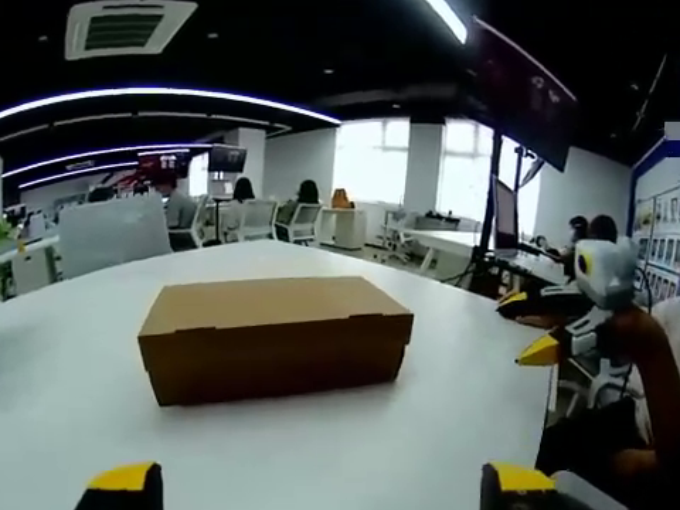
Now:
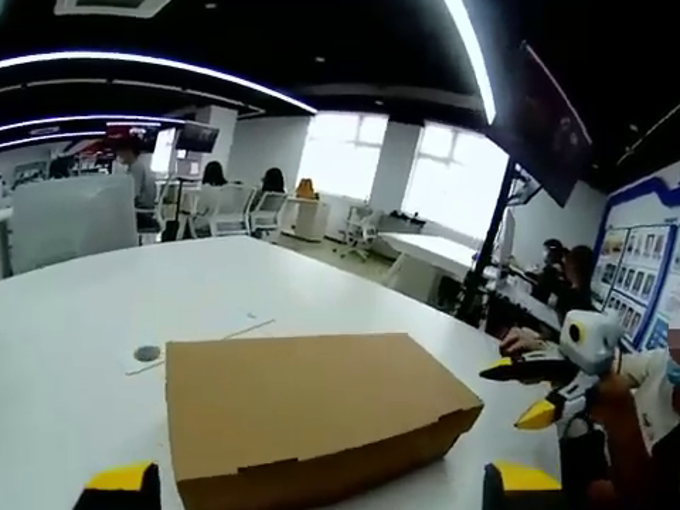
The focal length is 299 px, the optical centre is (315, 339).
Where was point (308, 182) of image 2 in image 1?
[341, 191]
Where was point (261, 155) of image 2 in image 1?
[293, 170]
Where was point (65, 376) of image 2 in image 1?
[101, 331]
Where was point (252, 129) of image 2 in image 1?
[282, 146]
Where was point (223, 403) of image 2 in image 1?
[189, 308]
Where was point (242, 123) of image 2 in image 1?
[272, 142]
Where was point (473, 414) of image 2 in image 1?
[405, 323]
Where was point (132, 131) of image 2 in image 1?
[162, 158]
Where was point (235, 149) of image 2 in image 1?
[268, 167]
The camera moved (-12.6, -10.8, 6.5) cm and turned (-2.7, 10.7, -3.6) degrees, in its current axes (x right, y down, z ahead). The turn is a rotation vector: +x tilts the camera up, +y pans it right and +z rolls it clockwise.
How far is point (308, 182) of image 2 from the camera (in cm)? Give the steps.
In image 1: (341, 191)
Lens distortion: too large to triangulate
Depth ≈ 438.1 cm
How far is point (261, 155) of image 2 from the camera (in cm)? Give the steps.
In image 1: (293, 170)
Lens distortion: too large to triangulate
Depth ≈ 544.5 cm
